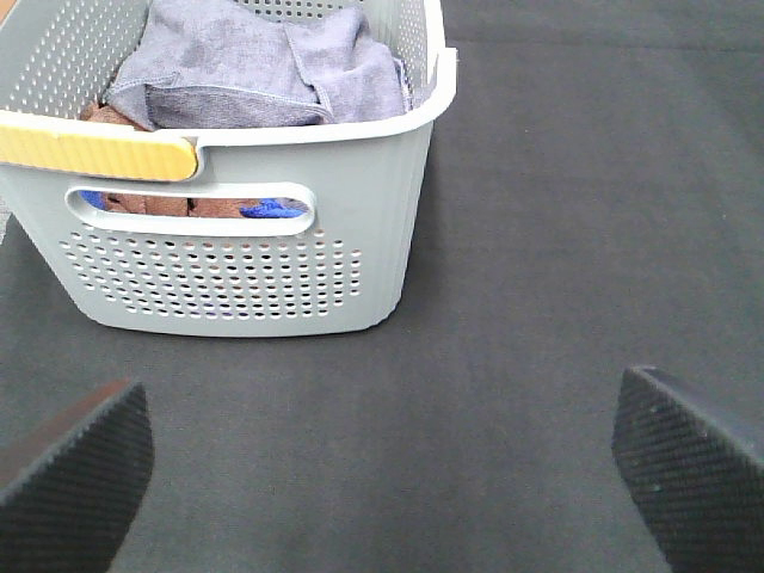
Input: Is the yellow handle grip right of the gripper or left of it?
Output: left
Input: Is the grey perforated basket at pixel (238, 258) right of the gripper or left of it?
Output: left
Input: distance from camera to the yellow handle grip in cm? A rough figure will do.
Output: 26
